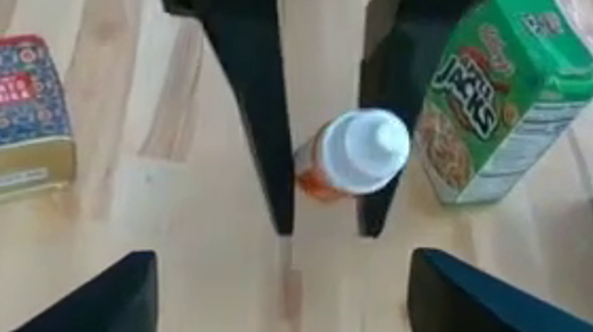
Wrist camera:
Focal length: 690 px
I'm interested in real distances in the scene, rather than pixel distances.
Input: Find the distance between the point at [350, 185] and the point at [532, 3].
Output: 27.2 centimetres.
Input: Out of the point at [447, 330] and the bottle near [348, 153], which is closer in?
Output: The point at [447, 330].
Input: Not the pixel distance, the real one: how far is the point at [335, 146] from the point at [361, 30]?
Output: 38.8 centimetres.
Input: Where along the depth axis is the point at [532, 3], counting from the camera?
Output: 37.8 centimetres.
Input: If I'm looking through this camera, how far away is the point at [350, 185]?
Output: 14.8 centimetres.
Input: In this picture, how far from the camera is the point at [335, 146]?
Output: 14.9 centimetres.
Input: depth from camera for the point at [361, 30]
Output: 52.2 centimetres.
